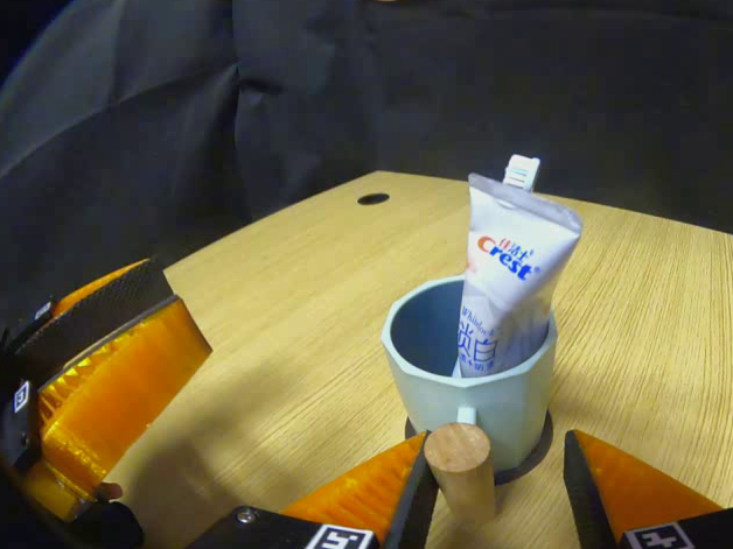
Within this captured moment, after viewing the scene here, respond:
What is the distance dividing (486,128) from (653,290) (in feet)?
1.055

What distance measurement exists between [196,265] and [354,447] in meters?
0.444

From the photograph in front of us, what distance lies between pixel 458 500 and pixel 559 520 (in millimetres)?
73

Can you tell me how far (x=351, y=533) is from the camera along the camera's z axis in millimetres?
69

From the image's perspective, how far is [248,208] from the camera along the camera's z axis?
0.858 meters

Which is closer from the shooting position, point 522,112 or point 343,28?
point 522,112

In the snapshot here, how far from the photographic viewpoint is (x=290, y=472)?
0.712 ft

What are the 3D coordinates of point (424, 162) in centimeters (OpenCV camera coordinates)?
(8.3, -20.2, 56.7)

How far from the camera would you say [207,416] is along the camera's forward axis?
277 mm

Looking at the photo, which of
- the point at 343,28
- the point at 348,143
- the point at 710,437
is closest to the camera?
the point at 710,437

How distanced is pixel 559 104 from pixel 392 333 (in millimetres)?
378

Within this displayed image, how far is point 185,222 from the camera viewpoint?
2.297ft

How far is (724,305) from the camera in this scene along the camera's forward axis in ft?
0.719

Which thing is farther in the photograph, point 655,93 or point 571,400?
point 655,93

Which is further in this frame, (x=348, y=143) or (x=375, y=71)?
(x=348, y=143)

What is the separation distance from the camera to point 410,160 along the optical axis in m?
0.583

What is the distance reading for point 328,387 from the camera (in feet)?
0.917

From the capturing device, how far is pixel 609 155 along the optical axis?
1.144 ft

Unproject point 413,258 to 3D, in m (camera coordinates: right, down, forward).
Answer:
(0.053, -0.021, 0.419)

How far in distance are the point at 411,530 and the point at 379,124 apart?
0.604m

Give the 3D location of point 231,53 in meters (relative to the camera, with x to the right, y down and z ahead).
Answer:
(-0.343, -0.511, 0.627)

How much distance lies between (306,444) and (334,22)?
0.623 meters

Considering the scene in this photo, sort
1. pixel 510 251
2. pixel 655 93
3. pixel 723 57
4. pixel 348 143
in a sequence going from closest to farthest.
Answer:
pixel 510 251, pixel 723 57, pixel 655 93, pixel 348 143
